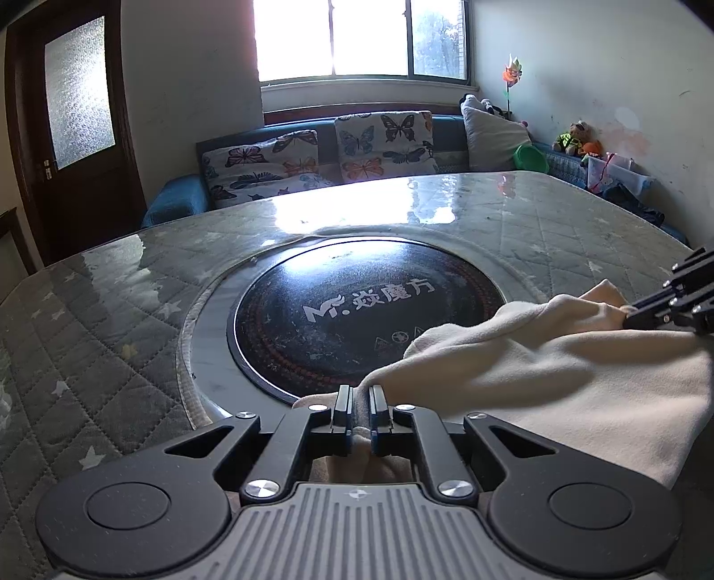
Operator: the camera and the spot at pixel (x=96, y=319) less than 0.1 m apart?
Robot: no
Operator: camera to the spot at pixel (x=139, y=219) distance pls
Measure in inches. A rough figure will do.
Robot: 62 in
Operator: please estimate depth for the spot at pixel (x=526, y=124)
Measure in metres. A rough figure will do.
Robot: 2.14 m
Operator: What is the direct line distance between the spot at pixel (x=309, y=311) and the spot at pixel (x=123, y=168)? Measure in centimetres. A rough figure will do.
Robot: 201 cm
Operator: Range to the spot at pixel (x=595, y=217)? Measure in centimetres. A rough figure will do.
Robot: 43 cm
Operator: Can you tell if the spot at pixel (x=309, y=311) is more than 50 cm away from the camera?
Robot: no
